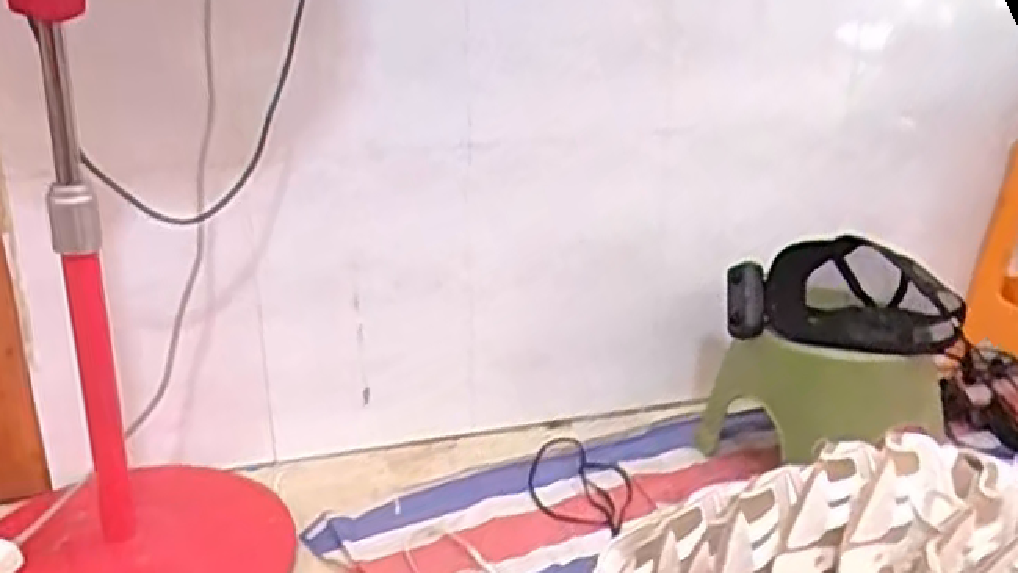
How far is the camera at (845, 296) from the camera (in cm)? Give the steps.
Endpoints: (726, 280), (966, 305)
Physical size ≈ 33.0 cm
Apparent size = √((966 - 726)² + (305 - 280)²) = 241 px
Focal length ≈ 990 px
Distance from the camera = focal length × physical size / apparent size = 990 × 33.0 / 241 = 135.6 cm
